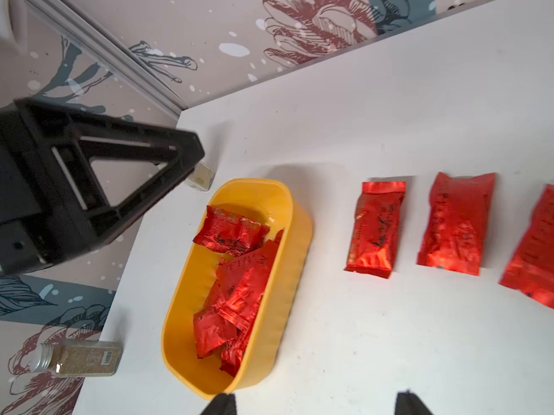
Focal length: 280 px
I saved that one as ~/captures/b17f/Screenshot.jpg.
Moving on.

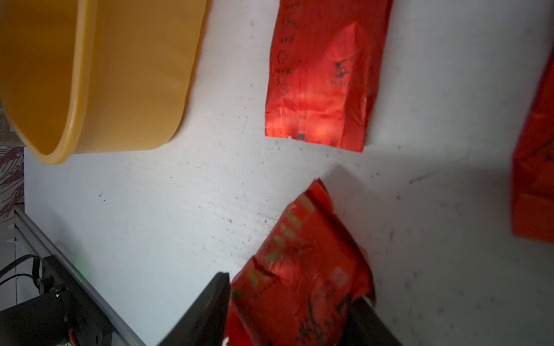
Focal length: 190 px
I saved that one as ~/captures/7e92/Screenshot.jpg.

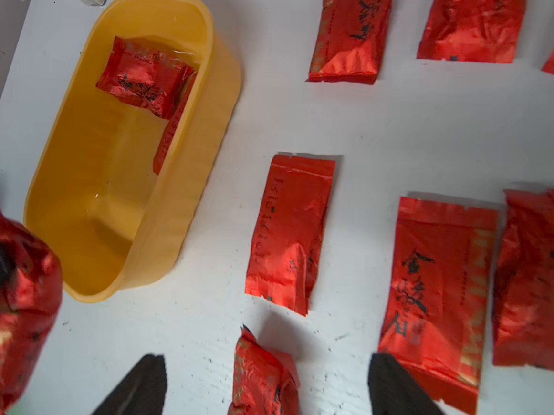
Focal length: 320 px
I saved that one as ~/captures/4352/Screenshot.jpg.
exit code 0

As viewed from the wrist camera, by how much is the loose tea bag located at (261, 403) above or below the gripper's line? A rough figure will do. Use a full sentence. The up/down move of the end effector in its own frame that lines it up with the loose tea bag located at (261, 403) is 12 centimeters down.
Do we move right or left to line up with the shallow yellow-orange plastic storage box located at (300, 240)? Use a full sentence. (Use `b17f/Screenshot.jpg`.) Aligning the TCP with the shallow yellow-orange plastic storage box located at (300, 240) requires a shift to the left.
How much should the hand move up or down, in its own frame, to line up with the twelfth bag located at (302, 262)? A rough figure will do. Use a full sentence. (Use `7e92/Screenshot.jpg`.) Looking through the wrist camera, the vertical separation between the gripper's forward line and the twelfth bag located at (302, 262) is 2 centimeters up.
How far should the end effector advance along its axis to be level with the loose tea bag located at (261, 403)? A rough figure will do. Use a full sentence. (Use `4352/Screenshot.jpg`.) Along the gripper's pointing direction, the loose tea bag located at (261, 403) lies ahead of the fingertips by 7 centimeters.
